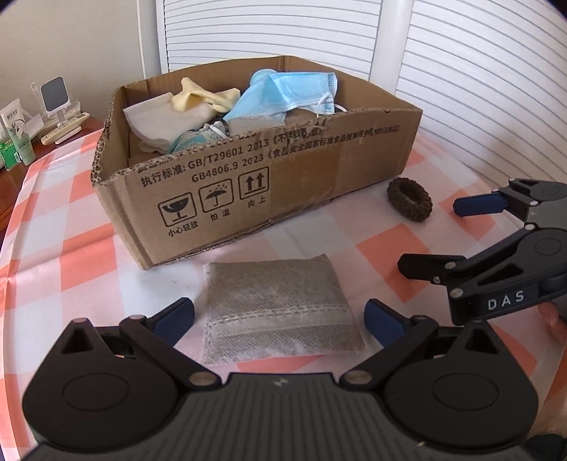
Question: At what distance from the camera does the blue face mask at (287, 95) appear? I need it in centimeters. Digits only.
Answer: 28.0

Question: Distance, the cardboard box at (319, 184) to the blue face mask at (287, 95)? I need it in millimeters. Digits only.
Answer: 159

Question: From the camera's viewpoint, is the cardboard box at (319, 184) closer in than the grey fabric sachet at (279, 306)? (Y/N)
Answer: N.

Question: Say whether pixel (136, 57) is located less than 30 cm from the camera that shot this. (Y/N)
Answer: N.

